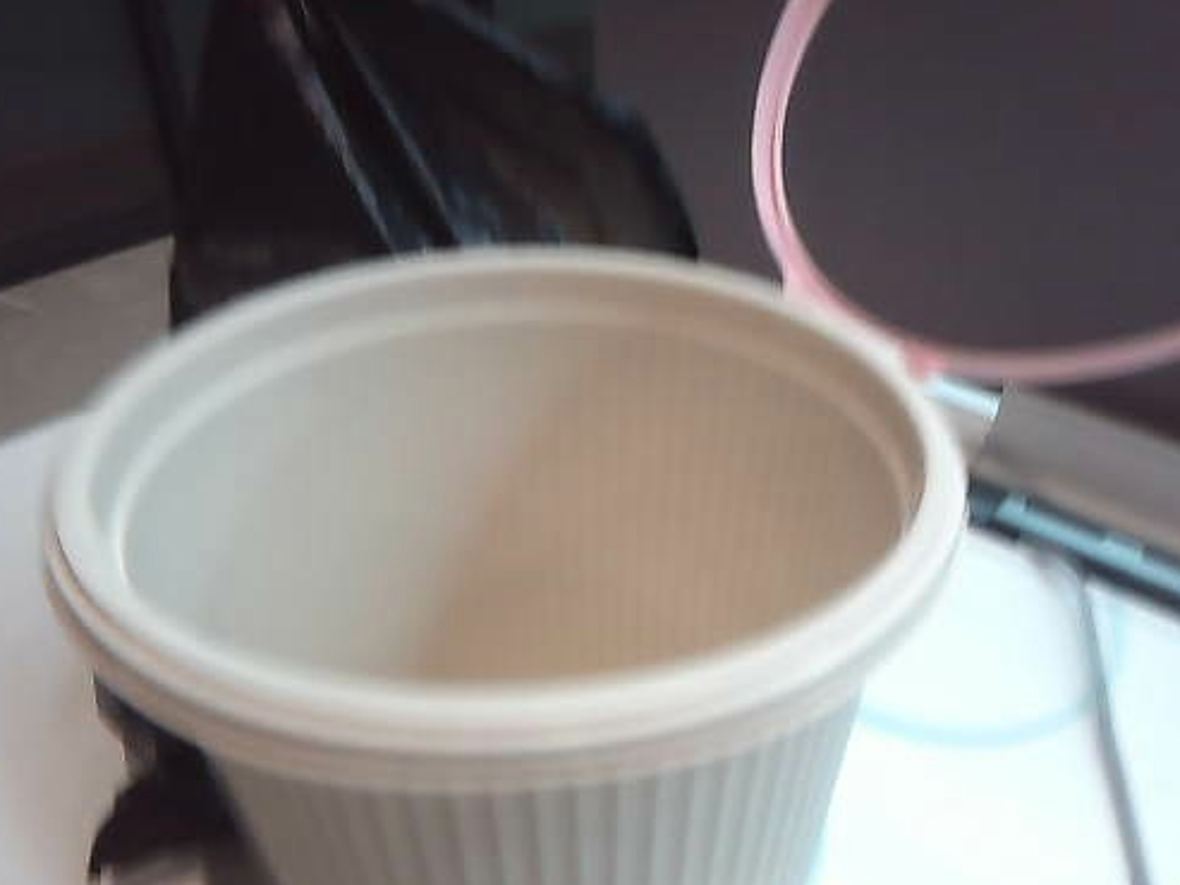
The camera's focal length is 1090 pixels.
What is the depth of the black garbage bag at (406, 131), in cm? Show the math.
Real size ~ 17.8 cm
Edges: (179, 161), (613, 105)
Size in pixels = sqrt((613 - 179)**2 + (161 - 105)**2) = 438 px
Depth = focal length * real size / size in pixels = 1090 * 17.8 / 438 = 44.3 cm
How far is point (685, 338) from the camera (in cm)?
39.7
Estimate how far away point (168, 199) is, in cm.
290.4
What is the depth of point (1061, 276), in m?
0.723
